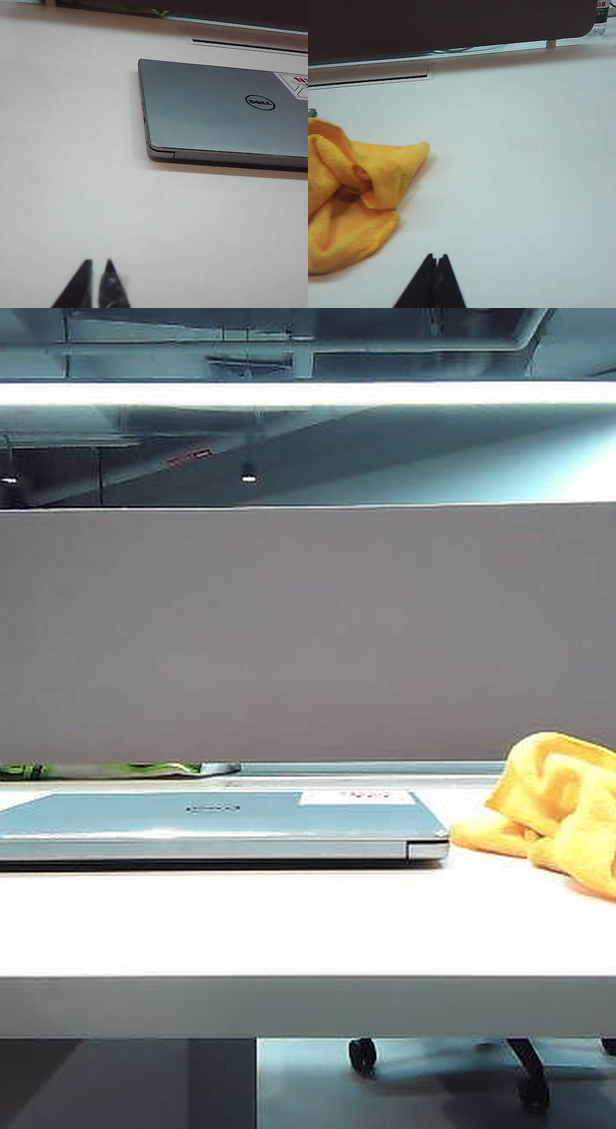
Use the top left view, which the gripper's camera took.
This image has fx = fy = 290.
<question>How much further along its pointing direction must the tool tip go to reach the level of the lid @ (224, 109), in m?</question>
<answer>about 0.294 metres</answer>
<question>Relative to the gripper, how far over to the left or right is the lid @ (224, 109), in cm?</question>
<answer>right 13.2 centimetres</answer>
